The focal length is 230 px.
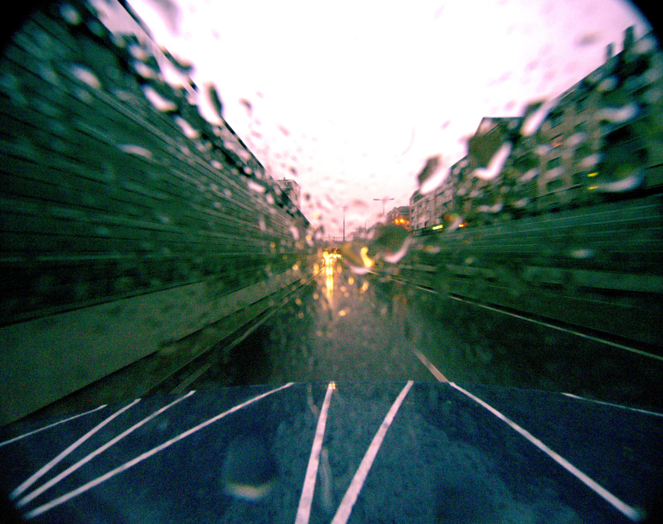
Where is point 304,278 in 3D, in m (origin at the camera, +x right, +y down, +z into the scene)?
(-2.64, 1.26, 21.58)

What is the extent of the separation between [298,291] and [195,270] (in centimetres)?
855

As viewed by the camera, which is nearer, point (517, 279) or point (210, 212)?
point (210, 212)

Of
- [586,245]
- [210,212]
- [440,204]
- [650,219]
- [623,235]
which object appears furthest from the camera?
[440,204]

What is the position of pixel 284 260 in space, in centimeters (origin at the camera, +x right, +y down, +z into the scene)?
(-276, -25, 1336)

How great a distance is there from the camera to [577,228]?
13367 mm

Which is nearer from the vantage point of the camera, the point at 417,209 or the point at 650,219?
the point at 650,219

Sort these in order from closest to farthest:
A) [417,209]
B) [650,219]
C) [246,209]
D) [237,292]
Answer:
[237,292] < [246,209] < [650,219] < [417,209]

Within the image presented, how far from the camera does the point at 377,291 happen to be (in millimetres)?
13029

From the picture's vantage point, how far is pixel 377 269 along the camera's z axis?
28.9 m

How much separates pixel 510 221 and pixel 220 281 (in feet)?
70.6

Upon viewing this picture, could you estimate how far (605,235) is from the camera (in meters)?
12.0

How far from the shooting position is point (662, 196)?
9.89 m

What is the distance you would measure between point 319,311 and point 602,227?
1545 cm

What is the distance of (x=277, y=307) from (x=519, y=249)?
18698 mm

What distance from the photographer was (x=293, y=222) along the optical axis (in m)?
16.2

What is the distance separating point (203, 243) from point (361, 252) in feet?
143

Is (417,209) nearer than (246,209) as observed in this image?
No

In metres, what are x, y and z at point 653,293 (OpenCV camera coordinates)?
(13.97, 1.25, 10.15)

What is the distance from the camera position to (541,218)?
51.7 feet

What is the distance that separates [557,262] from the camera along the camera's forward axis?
1455cm

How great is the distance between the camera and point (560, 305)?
1438cm

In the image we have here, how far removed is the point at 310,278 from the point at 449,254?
17793 millimetres
